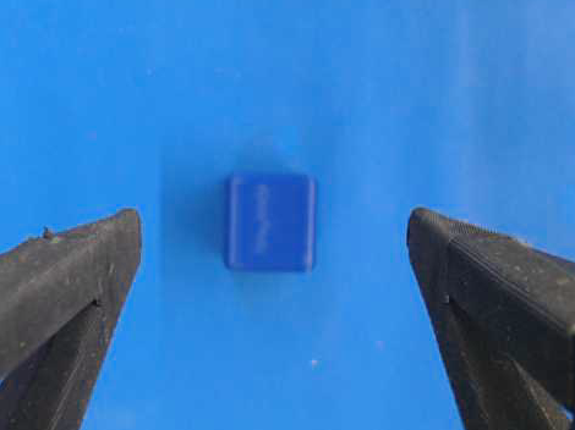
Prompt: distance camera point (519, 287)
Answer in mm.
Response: about 112 millimetres

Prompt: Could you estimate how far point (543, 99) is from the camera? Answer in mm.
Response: about 378 millimetres

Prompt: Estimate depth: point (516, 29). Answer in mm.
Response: about 374 millimetres

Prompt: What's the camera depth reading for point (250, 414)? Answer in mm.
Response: about 372 millimetres

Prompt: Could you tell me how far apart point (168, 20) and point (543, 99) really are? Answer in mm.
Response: about 183 millimetres

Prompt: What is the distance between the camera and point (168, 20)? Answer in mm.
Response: about 360 millimetres

